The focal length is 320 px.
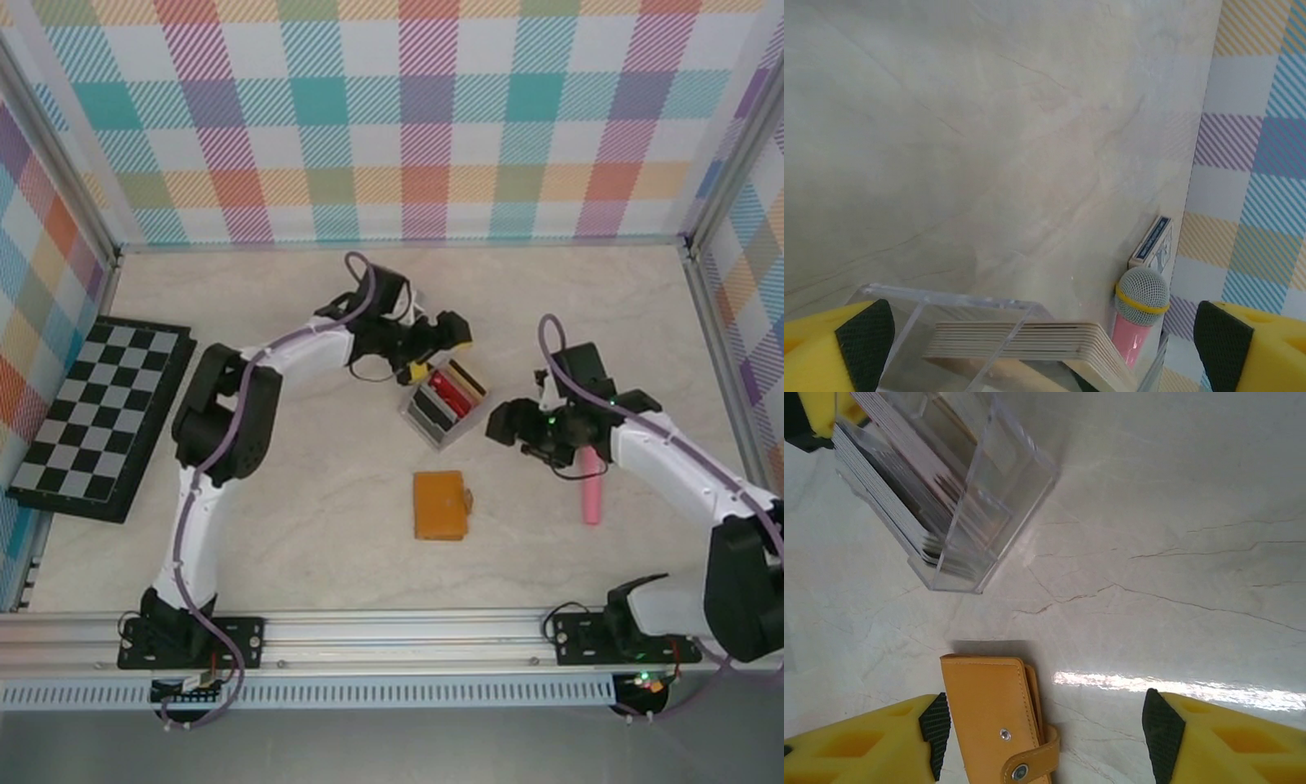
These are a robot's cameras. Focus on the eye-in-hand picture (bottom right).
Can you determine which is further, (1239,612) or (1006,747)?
(1006,747)

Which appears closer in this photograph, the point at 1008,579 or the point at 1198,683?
the point at 1198,683

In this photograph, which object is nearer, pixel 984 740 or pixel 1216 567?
pixel 1216 567

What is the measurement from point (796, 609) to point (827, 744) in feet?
1.312

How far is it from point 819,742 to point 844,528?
268 millimetres

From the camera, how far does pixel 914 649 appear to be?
265 millimetres

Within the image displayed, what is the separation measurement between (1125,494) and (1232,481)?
0.142ft

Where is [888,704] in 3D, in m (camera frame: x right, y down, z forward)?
(-0.149, 0.112, 0.310)

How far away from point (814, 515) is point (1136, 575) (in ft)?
1.030

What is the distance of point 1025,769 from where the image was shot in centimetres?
17.0

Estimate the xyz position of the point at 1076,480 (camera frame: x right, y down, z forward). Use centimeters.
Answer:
(1.8, -5.4, 15.9)

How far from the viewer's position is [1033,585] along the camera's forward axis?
0.187m

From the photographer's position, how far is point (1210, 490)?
0.426ft

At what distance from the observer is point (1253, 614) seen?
0.131 meters

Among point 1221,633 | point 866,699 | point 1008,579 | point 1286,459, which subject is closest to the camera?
point 1286,459

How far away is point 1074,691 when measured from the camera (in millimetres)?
188

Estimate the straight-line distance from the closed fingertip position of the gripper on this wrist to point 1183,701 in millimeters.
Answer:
37

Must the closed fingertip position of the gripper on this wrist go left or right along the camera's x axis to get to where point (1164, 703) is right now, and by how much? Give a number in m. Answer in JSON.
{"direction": "right", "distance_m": 0.029}

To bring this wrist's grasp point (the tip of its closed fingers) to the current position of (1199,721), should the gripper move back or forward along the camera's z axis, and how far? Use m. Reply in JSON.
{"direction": "back", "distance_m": 0.022}

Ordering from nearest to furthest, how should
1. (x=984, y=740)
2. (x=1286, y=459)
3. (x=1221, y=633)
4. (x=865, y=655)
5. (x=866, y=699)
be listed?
1. (x=1286, y=459)
2. (x=1221, y=633)
3. (x=984, y=740)
4. (x=865, y=655)
5. (x=866, y=699)

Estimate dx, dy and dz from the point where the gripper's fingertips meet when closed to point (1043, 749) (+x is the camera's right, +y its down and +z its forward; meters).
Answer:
(0.000, 0.055, 0.086)

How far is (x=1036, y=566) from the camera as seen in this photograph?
183 millimetres

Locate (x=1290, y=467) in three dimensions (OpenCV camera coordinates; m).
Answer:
(0.090, -0.044, 0.115)

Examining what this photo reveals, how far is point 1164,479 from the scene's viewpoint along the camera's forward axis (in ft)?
0.453

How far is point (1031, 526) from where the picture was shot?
180 millimetres

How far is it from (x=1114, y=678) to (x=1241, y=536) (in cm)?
9.2

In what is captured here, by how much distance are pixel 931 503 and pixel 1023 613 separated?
8.3cm
